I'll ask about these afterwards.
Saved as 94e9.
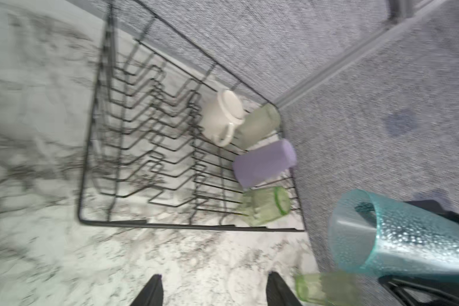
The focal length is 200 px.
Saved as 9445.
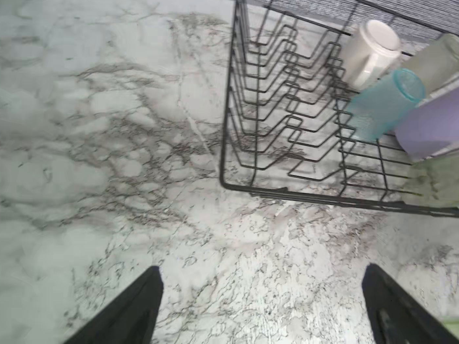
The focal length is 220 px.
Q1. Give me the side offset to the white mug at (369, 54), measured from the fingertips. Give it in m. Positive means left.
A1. -0.182

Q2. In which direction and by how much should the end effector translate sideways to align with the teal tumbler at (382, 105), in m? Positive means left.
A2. -0.185

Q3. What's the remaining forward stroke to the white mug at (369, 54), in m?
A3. 0.323

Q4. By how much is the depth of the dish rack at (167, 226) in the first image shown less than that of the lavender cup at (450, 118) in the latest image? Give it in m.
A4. 0.115

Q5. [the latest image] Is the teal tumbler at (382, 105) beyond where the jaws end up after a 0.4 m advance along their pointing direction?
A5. no

